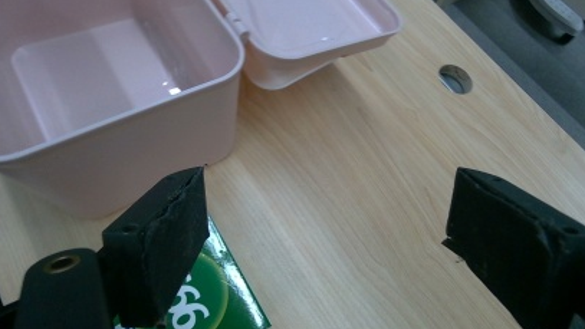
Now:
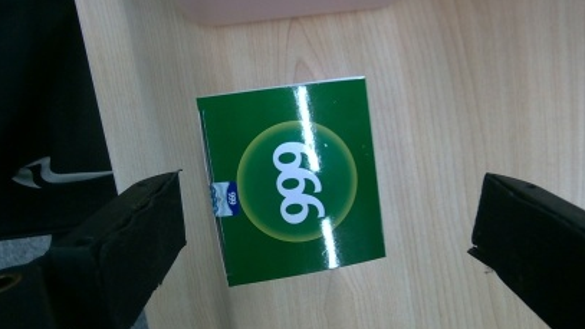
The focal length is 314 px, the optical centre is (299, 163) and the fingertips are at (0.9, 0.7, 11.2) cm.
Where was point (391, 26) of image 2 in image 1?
[238, 166]
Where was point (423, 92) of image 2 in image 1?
[280, 198]
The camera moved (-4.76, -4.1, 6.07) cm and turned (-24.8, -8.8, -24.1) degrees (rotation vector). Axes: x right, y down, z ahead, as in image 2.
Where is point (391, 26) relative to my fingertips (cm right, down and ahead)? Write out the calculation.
Same point in image 1: (238, 166)
Lens distortion: small
Corrected for the turn = (238, 166) rotated by (24.8, 8.8, 24.1) degrees = (317, 9)
Disparity in x = 317 - 391 = -74 px
Pixels from centre = 317 - 299 = 18 px
Depth = (focal length × move right - pixels from centre × move ahead) / disparity = (314 × (-4.76) - 18 × 6.07) / (-74) = (-1494.64 - 109.26) / (-74) = -1603.9 / (-74) = 21.7 cm
Right of the camera = (x - centre x) × depth / focal length = (391 - 299) × 21.7 / 314 = 6.4 cm
Down from the camera = (y - centre y) × depth / focal length = (26 - 163) × 21.7 / 314 = -9.5 cm
Offset = (right, down, depth) - fingertips = (6.4, -9.5, 21.7) - (0.9, 0.7, 11.2) = (5.5, -10.2, 10.5) cm
Is that point where the fingertips would close? no
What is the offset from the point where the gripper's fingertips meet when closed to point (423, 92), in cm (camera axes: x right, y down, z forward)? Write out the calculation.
Same point in image 1: (280, 198)
Lens distortion: small
Corrected for the turn = (280, 198) rotated by (24.8, 8.8, 24.1) degrees = (344, 61)
Disparity in x = 344 - 423 = -79 px
Pixels from centre = 344 - 299 = 45 px
Depth = (focal length × move right - pixels from centre × move ahead) / disparity = (314 × (-4.76) - 45 × 6.07) / (-79) = (-1494.64 - 273.15) / (-79) = -1767.79 / (-79) = 22.4 cm
Right of the camera = (x - centre x) × depth / focal length = (423 - 299) × 22.4 / 314 = 8.8 cm
Down from the camera = (y - centre y) × depth / focal length = (92 - 163) × 22.4 / 314 = -5.1 cm
Offset = (right, down, depth) - fingertips = (8.8, -5.1, 22.4) - (0.9, 0.7, 11.2) = (7.9, -5.8, 11.2) cm
Is that point where the fingertips would close? no
